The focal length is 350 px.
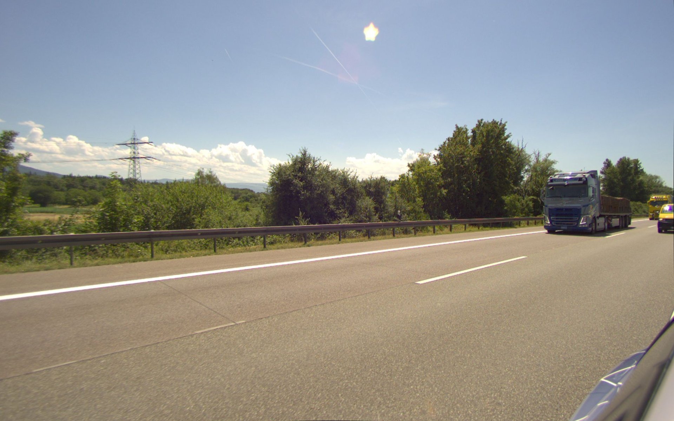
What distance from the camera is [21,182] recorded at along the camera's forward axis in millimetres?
12594

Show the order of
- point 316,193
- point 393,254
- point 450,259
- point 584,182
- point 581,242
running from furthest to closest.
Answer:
point 584,182 → point 316,193 → point 581,242 → point 393,254 → point 450,259

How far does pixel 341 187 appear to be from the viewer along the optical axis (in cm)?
2116

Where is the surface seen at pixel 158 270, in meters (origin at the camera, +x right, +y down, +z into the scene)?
(-4.06, 1.44, 8.15)

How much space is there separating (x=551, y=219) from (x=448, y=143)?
12.6 m

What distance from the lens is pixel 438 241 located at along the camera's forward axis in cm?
1506

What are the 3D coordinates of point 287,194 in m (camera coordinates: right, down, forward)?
(-2.38, -0.59, 18.46)

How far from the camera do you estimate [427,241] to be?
14973 mm

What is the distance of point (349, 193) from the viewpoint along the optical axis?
21.4 meters

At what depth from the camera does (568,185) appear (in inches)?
909

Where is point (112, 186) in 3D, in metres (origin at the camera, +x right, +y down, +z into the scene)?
(-8.78, -0.77, 13.92)

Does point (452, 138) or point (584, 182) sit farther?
point (452, 138)

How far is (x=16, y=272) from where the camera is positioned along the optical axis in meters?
7.93

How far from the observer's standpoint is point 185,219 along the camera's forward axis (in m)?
24.4

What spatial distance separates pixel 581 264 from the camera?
9.13 m

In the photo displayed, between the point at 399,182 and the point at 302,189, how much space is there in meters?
11.7

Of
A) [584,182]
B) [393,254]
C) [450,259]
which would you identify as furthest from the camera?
[584,182]

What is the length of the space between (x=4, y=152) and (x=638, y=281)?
2141cm

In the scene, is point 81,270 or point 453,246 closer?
point 81,270

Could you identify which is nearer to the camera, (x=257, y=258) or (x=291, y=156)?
(x=257, y=258)

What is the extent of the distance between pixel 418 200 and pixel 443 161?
8.30 m

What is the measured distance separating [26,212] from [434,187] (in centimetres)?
2780

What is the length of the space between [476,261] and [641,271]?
3607 mm
